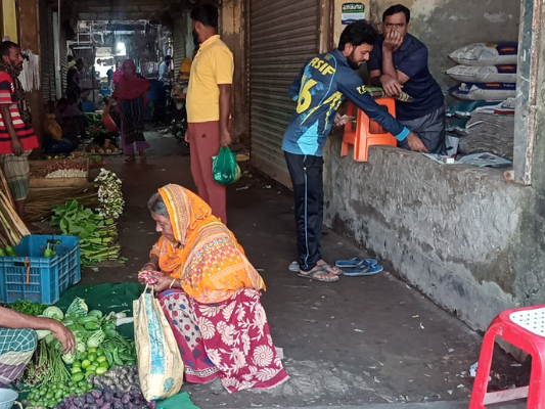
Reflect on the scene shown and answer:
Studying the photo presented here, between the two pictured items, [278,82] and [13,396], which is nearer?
[13,396]

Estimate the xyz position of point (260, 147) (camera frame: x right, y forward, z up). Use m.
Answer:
(-0.18, 9.31, 0.82)

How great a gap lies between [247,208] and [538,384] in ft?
17.7

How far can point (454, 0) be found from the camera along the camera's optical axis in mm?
5855

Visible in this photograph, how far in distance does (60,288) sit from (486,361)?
2938 mm

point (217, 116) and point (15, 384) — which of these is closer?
point (15, 384)

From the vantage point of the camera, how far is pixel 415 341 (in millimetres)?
3921

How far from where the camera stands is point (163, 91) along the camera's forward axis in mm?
19921

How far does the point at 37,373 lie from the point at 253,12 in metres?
7.19

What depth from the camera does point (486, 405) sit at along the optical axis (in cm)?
309

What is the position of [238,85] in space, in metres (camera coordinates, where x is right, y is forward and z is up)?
(-0.61, 11.61, 2.15)

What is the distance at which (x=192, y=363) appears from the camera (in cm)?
335

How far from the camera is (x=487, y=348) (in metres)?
2.74

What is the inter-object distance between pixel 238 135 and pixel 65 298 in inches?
313

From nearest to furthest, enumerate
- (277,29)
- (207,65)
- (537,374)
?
(537,374) → (207,65) → (277,29)

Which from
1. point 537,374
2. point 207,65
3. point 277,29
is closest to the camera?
point 537,374

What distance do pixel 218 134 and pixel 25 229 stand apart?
179cm

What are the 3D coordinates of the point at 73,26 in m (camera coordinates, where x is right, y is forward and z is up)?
(-6.19, 19.77, 5.54)

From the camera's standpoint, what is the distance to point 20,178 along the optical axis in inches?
236

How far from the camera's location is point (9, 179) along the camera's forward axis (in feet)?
19.3

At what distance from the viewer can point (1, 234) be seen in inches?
185

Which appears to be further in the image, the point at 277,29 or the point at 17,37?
the point at 17,37

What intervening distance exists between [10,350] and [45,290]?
1241mm
